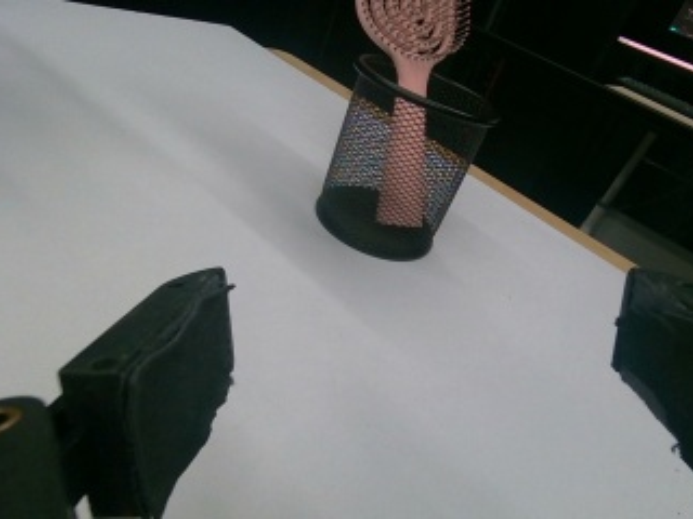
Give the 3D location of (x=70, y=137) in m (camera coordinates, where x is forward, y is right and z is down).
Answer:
(0.293, -0.163, -0.073)

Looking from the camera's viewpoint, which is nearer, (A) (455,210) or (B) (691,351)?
(B) (691,351)

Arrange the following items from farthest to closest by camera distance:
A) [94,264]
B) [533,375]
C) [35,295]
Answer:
[533,375], [94,264], [35,295]

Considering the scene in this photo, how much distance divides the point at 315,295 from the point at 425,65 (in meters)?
0.162

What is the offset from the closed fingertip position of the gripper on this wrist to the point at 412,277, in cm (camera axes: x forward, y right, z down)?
(17.1, 2.2, 0.5)

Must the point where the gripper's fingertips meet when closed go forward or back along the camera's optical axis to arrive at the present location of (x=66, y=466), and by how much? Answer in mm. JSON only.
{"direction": "back", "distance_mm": 53}

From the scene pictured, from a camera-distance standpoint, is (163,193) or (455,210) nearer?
(163,193)

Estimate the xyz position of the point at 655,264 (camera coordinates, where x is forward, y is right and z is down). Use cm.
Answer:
(150.2, 104.1, 1.8)

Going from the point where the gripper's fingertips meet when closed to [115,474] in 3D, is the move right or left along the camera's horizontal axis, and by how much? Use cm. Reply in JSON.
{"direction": "left", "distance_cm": 4.7}

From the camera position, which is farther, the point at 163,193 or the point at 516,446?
the point at 163,193

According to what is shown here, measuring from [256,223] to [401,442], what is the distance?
152 millimetres

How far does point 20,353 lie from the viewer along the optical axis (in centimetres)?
17.0

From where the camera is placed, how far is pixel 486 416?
0.208m

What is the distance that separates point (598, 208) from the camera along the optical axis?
152.8cm

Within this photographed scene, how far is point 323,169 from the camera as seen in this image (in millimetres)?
371

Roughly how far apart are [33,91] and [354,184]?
225 mm

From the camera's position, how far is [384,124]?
0.253 meters

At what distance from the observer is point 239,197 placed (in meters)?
0.297

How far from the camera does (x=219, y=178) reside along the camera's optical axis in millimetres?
309

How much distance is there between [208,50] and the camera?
527mm

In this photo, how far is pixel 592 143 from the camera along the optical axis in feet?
5.077

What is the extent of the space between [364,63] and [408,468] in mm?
216

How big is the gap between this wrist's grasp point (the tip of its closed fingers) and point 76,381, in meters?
0.073

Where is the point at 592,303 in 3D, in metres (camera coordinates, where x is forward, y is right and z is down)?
(0.328, 0.179, 0.032)

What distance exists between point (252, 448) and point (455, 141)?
0.182m

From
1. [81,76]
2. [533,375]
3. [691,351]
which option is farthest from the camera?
[81,76]

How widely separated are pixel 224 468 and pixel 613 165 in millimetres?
1687
